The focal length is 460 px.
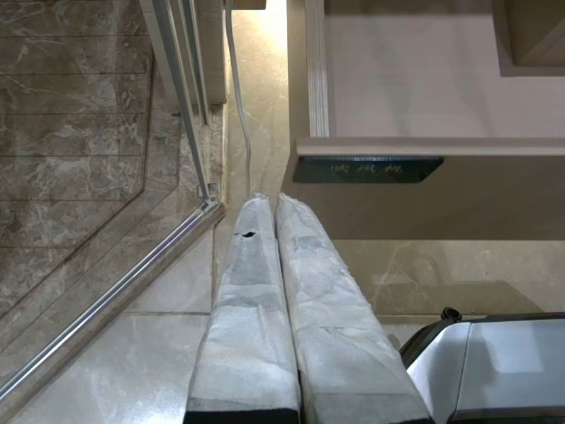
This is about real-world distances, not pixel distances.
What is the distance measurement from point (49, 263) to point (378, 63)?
0.570 m

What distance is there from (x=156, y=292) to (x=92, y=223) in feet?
0.516

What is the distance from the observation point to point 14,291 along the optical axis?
67.5cm

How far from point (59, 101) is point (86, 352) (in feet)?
1.462

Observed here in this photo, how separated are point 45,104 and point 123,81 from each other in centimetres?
14.7

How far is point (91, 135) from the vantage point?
0.776 meters

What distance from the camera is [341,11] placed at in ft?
1.921

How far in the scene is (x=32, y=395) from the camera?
2.117 ft

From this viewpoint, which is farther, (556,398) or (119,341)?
(119,341)

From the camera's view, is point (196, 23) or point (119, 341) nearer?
point (196, 23)

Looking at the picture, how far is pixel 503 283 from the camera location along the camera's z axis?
0.779 meters

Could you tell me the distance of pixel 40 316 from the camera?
2.145 feet

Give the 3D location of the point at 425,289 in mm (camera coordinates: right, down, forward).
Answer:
(229, 128, 764)

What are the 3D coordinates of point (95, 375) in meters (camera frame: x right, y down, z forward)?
(-0.294, 0.257, 0.670)

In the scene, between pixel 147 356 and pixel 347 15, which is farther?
pixel 147 356

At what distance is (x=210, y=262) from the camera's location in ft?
2.443

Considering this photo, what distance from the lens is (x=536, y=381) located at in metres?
0.494

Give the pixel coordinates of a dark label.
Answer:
[366, 169]
